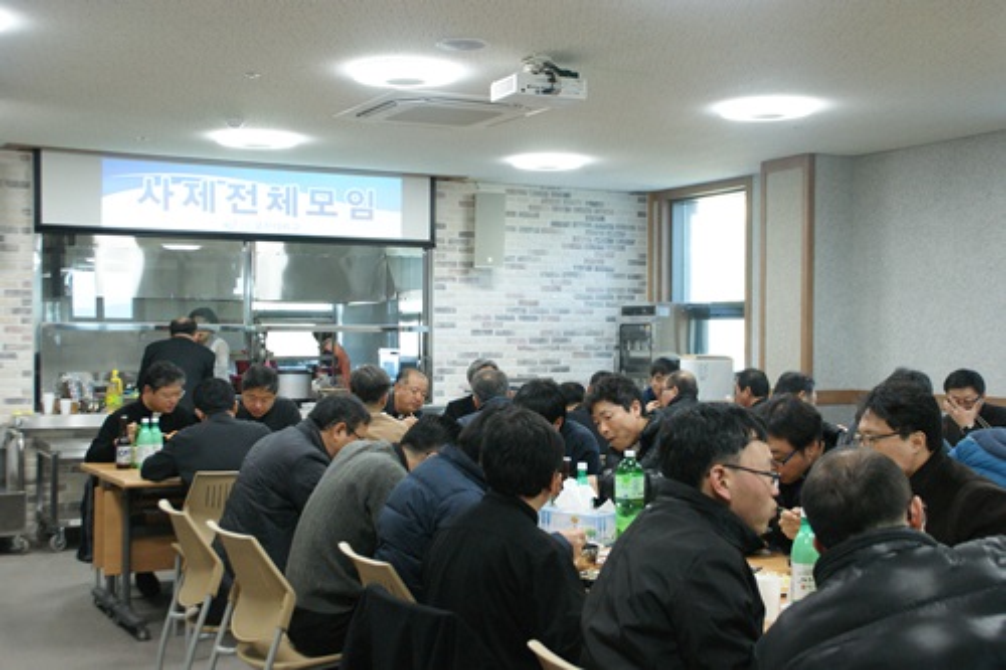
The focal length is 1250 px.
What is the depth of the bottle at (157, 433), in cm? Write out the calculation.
Opposite edges: (155, 412), (157, 451)
Physical size ≈ 19.7 cm
Size in the image = √((157 − 155)² + (451 − 412)²) = 39 px
Distance from the camera = focal length × physical size ÷ size in the image = 1250 × 19.7 ÷ 39 = 631.4 cm
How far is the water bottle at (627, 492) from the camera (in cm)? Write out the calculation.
Opposite edges: (629, 449), (628, 526)
Physical size ≈ 24.3 cm
Size in the image = √((629 − 628)² + (526 − 449)²) = 77 px
Distance from the camera = focal length × physical size ÷ size in the image = 1250 × 24.3 ÷ 77 = 394.5 cm
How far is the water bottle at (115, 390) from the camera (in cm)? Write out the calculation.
Opposite edges: (115, 368), (113, 411)
Physical size ≈ 30.2 cm
Size in the image = √((115 − 113)² + (411 − 368)²) = 43 px
Distance from the camera = focal length × physical size ÷ size in the image = 1250 × 30.2 ÷ 43 = 877.9 cm
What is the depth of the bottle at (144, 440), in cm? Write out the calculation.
Opposite edges: (143, 417), (141, 465)
Physical size ≈ 24.7 cm
Size in the image = √((143 − 141)² + (465 − 417)²) = 48 px
Distance from the camera = focal length × physical size ÷ size in the image = 1250 × 24.7 ÷ 48 = 643.2 cm
